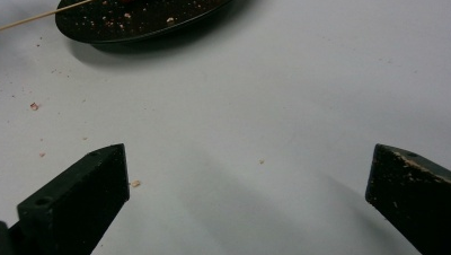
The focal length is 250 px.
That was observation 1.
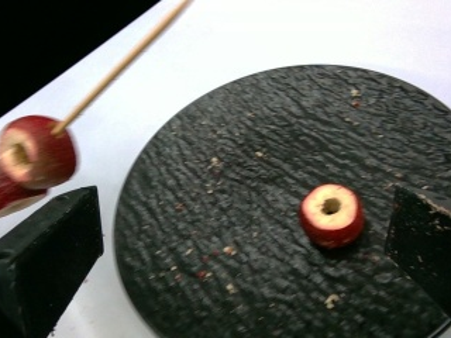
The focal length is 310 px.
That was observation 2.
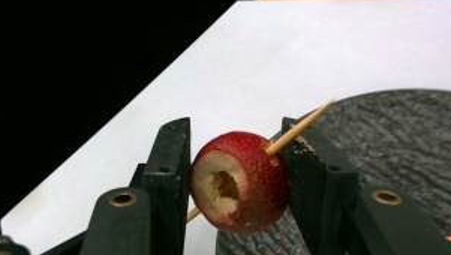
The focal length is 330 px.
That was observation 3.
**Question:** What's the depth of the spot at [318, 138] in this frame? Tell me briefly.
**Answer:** About 8.9cm.

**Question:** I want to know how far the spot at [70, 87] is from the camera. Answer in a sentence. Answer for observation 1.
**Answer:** I'd estimate 19.7cm.

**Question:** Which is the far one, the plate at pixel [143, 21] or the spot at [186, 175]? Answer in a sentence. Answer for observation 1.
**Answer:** That's the plate at pixel [143, 21].

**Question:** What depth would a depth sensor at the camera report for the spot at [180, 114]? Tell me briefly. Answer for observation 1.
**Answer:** Roughly 15.8cm from the viewpoint.

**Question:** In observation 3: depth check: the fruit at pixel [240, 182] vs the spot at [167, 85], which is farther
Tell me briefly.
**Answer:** Probably the spot at [167, 85].

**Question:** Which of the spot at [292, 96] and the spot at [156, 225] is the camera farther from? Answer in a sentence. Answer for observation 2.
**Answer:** It's the spot at [292, 96].

